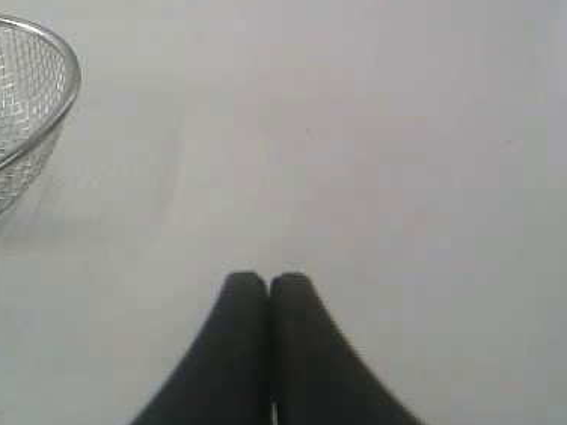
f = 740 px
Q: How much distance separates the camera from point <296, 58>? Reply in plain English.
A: Depth: 0.514 m.
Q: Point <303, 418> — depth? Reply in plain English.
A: 0.081 m, roughly.
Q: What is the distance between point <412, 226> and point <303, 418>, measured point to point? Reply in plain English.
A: I'd say 0.302 m.
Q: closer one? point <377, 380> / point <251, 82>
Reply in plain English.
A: Point <377, 380> is nearer the lens.
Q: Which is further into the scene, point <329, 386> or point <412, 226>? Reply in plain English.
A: Point <412, 226> is more distant.
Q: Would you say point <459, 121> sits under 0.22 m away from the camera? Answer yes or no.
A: no
